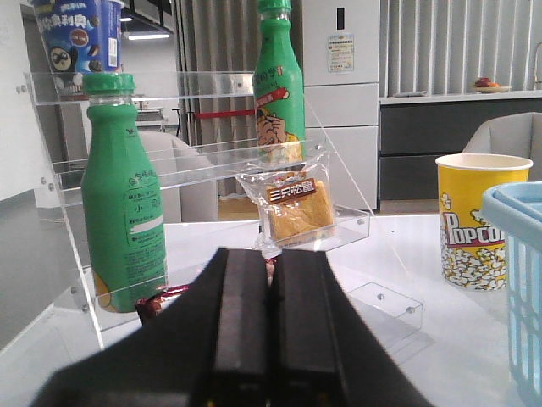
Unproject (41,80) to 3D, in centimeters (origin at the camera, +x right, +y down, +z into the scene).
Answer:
(-24.5, -11.0, 44.5)

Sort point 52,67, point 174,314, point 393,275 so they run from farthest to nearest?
point 393,275 → point 52,67 → point 174,314

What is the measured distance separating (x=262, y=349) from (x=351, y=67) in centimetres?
344.6

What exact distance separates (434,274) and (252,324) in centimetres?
62.2

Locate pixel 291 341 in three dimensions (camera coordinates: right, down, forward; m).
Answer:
(0.004, 0.028, 0.075)

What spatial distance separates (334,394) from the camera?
2.69 inches

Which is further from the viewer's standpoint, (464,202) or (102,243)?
(464,202)

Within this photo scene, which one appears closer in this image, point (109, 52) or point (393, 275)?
point (109, 52)

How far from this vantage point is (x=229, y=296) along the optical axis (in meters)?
0.09

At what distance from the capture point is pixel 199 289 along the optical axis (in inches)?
3.71

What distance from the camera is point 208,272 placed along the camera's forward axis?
4.02 inches

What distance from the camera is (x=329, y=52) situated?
330.3 centimetres

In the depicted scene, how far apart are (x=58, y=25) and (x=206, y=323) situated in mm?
453

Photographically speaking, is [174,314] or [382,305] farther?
[382,305]

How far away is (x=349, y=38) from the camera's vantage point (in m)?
3.27

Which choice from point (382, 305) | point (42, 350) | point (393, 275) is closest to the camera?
point (42, 350)

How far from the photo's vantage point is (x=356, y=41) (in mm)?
3277

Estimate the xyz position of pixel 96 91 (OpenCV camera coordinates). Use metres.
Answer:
(-0.141, -0.075, 0.337)

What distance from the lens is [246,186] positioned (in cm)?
48.5

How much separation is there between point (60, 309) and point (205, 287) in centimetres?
58.2

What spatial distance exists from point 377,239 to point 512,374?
412mm

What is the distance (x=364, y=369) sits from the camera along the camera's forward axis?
0.07 m
